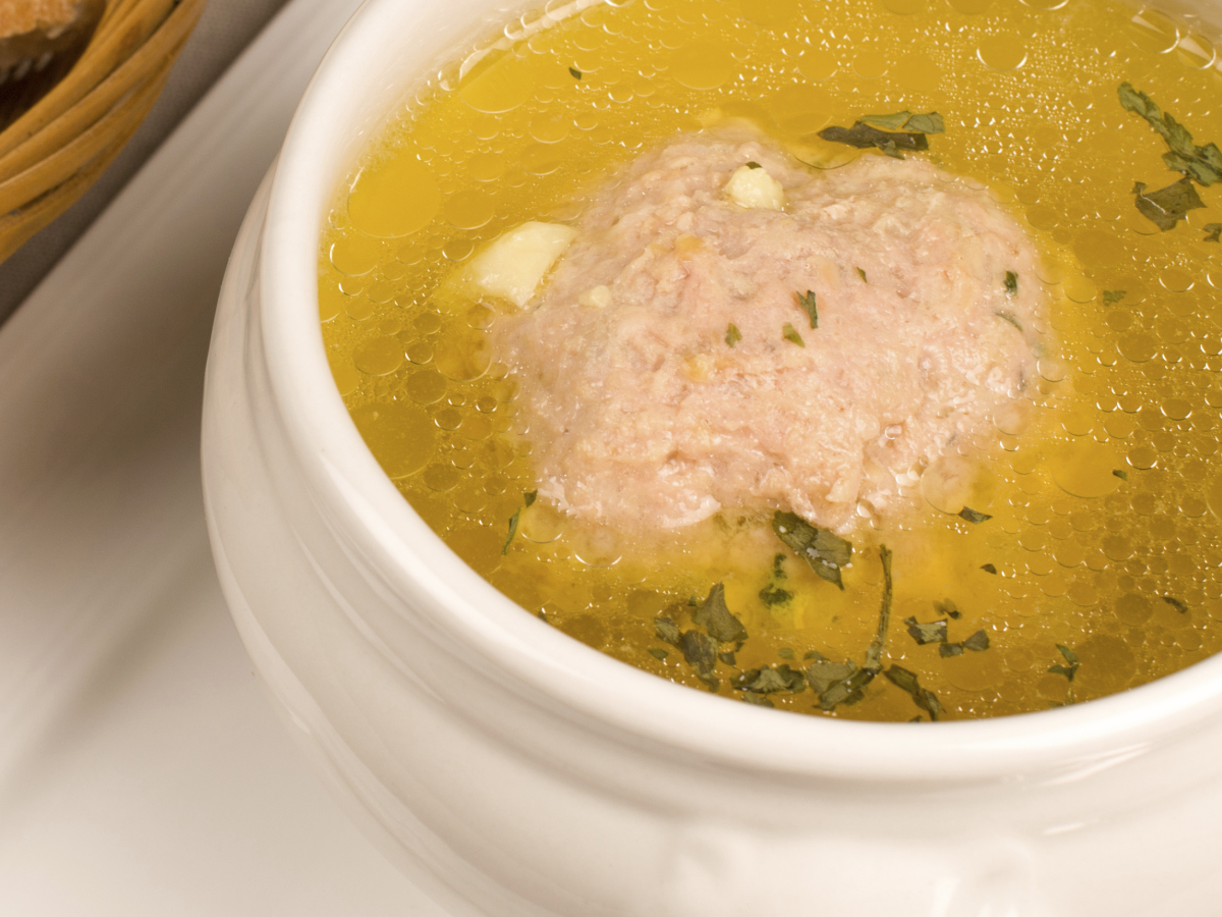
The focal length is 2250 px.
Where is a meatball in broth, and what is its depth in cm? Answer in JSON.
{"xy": [775, 335], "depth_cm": 20.8}
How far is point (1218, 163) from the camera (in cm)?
22.4
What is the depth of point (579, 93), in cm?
23.6
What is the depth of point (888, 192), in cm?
22.1
